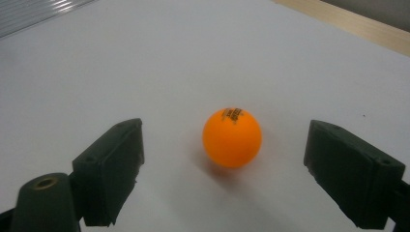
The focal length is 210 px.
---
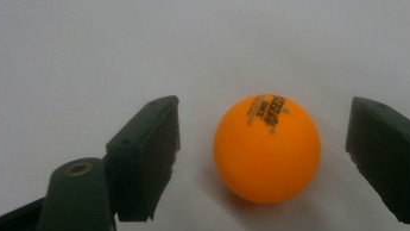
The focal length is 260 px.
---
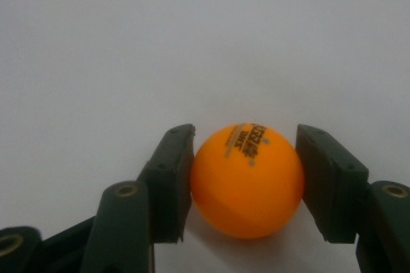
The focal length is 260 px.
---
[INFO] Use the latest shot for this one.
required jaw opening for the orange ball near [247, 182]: 3.3 cm
